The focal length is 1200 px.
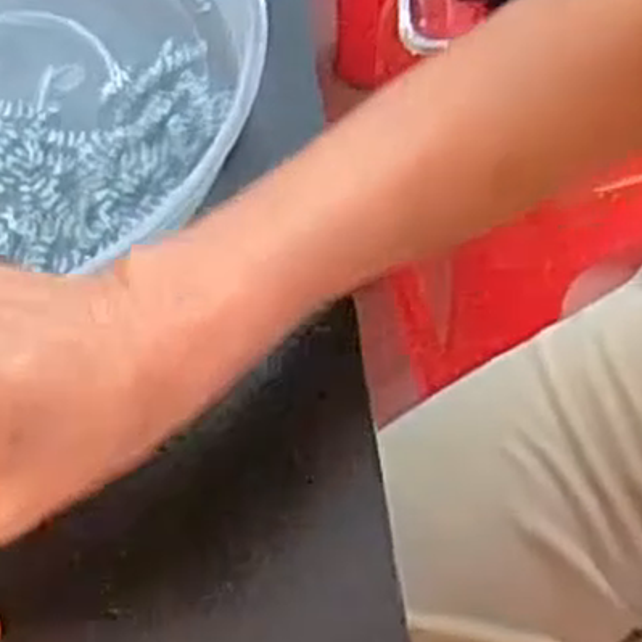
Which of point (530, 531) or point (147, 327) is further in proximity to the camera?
point (530, 531)

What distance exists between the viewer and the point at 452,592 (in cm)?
50.2

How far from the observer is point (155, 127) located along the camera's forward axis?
1.506 ft

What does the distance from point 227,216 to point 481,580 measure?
21.9cm

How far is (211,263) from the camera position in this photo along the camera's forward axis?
1.125 feet

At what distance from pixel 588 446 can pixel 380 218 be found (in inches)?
8.55

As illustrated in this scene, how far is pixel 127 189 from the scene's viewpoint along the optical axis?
0.442m

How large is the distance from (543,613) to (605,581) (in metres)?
0.030

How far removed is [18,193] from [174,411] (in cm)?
15.8

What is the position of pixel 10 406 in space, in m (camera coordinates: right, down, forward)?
(-0.080, 0.022, 0.309)

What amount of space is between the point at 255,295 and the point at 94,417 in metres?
0.056

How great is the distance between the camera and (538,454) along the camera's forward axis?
52.4 centimetres

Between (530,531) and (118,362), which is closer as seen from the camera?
(118,362)

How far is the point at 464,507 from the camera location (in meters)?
0.511

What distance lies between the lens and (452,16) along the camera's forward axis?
2.758ft

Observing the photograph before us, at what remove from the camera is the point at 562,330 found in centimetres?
56.8

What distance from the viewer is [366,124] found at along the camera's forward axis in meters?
0.371

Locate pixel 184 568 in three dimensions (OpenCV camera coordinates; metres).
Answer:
(-0.045, 0.080, 0.396)

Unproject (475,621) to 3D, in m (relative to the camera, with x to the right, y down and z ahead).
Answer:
(0.062, 0.120, 0.503)

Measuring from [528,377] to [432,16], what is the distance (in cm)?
40.1
